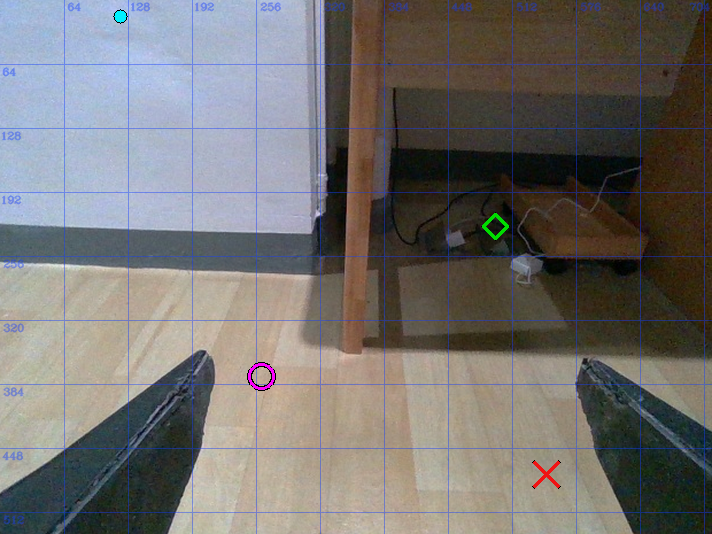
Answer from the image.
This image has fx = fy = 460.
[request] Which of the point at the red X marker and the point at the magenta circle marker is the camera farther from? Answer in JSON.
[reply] {"answer": "point at the magenta circle marker"}
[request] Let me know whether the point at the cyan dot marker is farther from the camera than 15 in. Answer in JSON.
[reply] {"answer": true}
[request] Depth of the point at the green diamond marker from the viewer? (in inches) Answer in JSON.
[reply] {"answer_in": 53.9}
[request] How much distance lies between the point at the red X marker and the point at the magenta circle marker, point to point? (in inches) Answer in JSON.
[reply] {"answer_in": 19.5}
